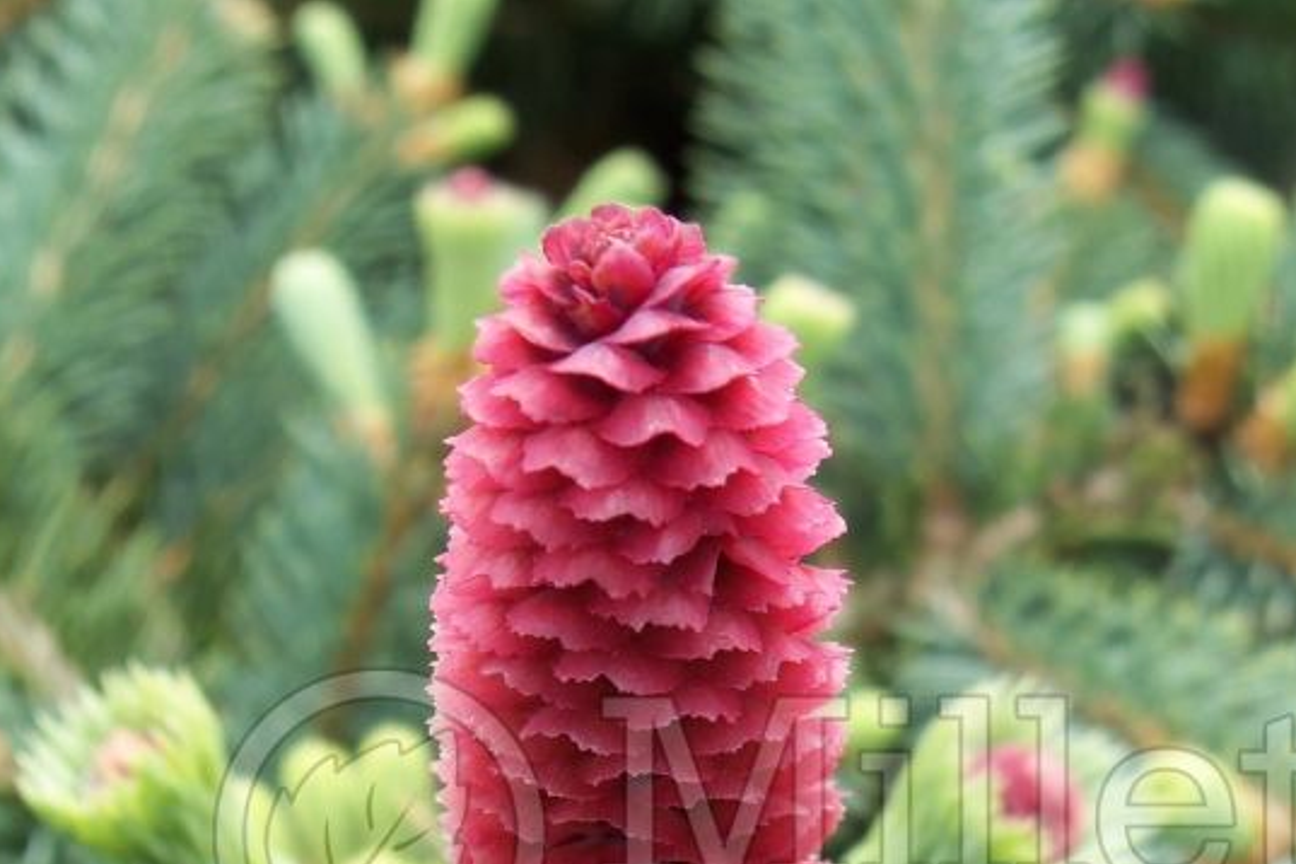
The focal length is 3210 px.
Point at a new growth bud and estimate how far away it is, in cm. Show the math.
Position in the image: (1224, 293)
Endpoints: (1198, 430), (1244, 182)
Apparent size = √((1244 − 1198)² + (430 − 182)²) = 252 px
True size ≈ 1.7 cm
Depth = focal length × true size ÷ apparent size = 3210 × 1.7 ÷ 252 = 21.7 cm
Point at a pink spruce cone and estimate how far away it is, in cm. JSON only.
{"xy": [638, 655], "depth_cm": 13.7}
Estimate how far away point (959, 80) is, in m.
0.224
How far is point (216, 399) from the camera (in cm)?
24.6
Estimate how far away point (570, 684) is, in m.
0.137
